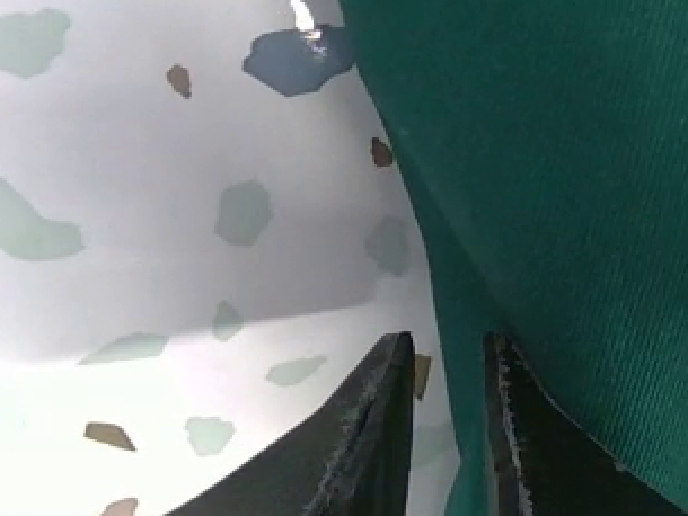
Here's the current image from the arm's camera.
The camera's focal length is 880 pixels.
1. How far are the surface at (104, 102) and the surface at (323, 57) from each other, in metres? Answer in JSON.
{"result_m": 0.031}
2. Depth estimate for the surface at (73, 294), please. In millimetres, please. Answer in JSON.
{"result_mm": 144}
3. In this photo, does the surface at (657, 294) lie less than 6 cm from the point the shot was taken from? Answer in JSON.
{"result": false}
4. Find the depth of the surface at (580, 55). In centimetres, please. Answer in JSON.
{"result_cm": 9.3}
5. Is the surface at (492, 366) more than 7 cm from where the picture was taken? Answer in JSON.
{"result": true}
